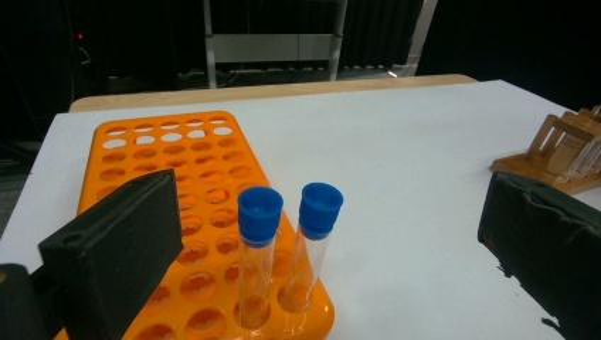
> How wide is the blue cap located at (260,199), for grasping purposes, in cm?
1.4
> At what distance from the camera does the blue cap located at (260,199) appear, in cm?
11.2
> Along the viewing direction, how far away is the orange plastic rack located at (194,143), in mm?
265
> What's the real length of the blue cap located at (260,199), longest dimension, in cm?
2.2
